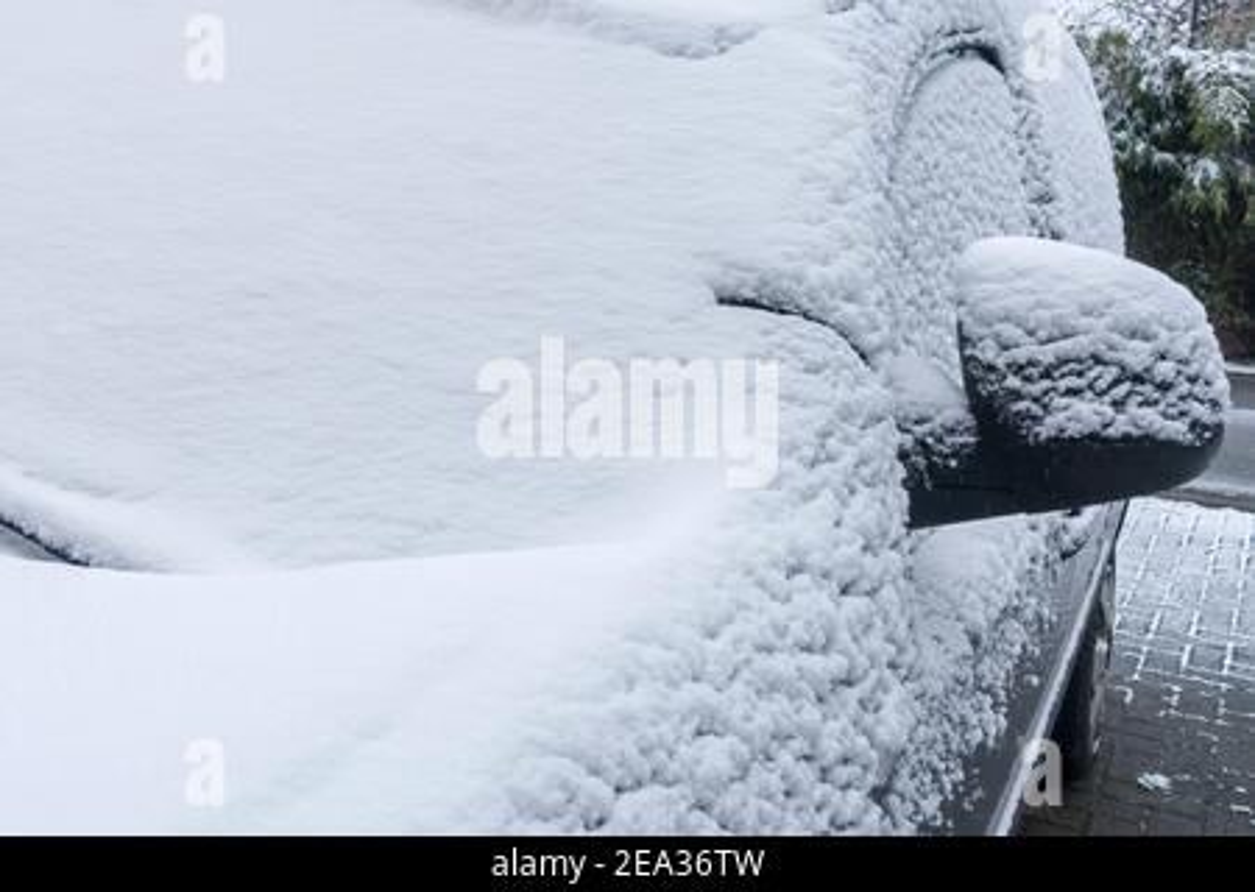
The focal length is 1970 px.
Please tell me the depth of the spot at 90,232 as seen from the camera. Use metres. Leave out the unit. 1.56
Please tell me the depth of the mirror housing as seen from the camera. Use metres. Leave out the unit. 1.46
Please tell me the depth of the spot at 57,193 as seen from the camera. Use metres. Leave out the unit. 1.60
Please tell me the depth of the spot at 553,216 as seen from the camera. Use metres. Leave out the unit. 1.51
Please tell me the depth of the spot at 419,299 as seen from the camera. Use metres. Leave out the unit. 1.47
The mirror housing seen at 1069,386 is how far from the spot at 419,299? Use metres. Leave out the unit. 0.49
